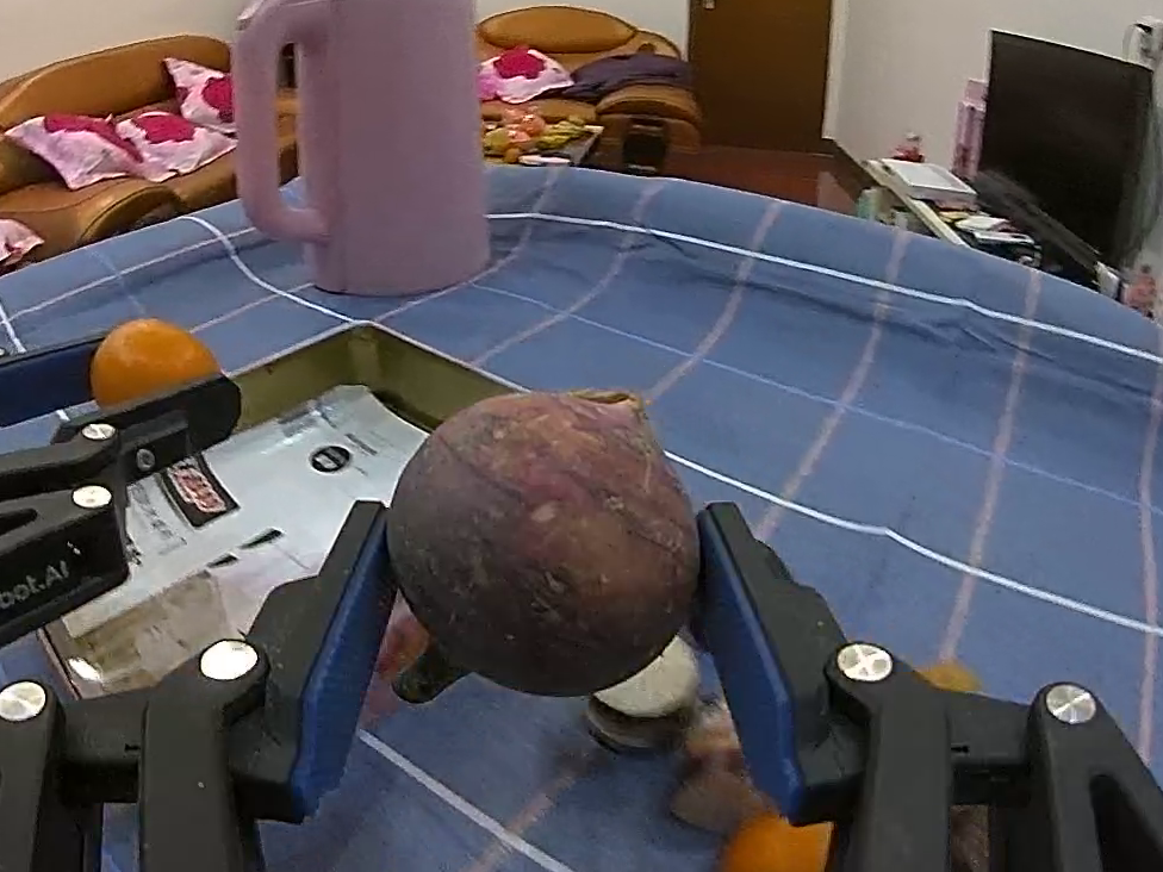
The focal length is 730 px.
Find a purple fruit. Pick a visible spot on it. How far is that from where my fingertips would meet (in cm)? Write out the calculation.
Where the fingertips would meet: pixel (546, 531), depth ≈ 12.9 cm
Purple fruit: pixel (547, 565), depth ≈ 9.1 cm
Ahead = object depth − fingertip depth = 9.1 − 12.9 = -3.8 cm
Right of the fingertips ≈ 0.0 cm
Down from the fingertips ≈ -0.6 cm
Distance = √(ahead² + right² + down²) = √((-3.8)² + 0.0² + (-0.6)²) = 3.8 cm
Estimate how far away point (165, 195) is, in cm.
204.0
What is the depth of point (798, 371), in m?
0.387
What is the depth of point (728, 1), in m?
3.912
